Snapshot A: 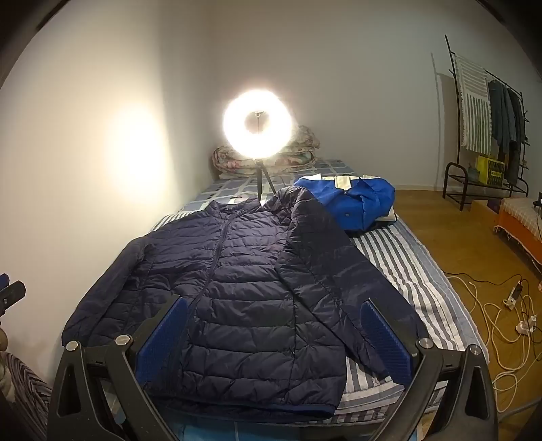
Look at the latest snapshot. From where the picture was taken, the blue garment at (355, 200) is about 56.1 cm away.
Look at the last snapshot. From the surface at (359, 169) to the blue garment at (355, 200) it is 148.2 cm.
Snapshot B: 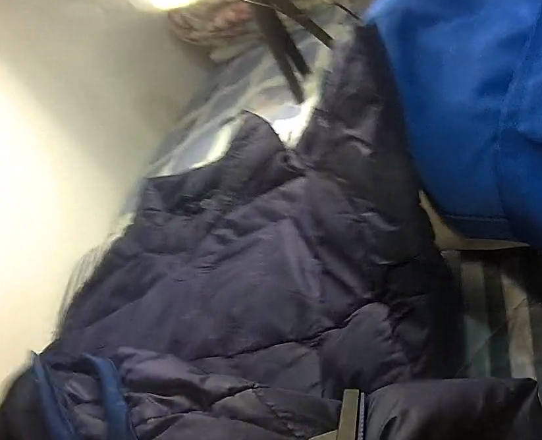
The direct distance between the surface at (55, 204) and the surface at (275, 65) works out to 46.4 cm.
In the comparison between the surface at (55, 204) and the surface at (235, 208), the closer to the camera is the surface at (235, 208).
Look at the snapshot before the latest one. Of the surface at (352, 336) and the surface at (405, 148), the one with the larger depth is the surface at (405, 148).
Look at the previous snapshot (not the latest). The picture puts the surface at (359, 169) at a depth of 180.4 cm.
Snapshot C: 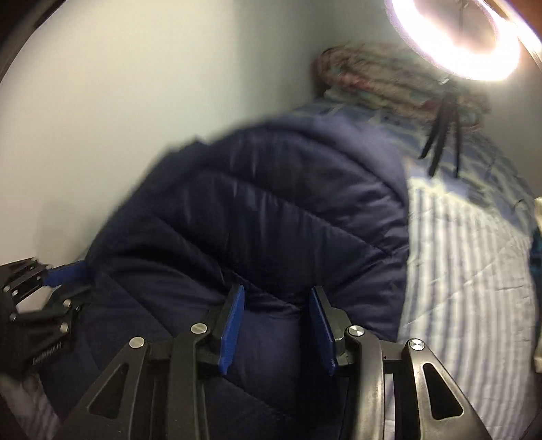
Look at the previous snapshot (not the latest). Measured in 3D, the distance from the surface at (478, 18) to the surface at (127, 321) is 36.9 cm.
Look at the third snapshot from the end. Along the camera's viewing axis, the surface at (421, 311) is 31.6 cm out.
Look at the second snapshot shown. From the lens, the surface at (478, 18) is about 17.8 cm away.
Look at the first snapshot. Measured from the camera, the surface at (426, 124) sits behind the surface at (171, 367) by 121.3 cm.
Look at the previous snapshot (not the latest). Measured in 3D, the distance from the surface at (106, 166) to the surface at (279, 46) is 48.6 cm.
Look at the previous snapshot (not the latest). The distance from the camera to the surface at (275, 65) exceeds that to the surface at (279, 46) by 14.5 cm.
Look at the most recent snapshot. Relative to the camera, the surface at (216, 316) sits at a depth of 9.5 cm.
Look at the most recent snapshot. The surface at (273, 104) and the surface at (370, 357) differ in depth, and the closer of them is the surface at (370, 357).
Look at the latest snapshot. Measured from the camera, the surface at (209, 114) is 45.1 cm away.
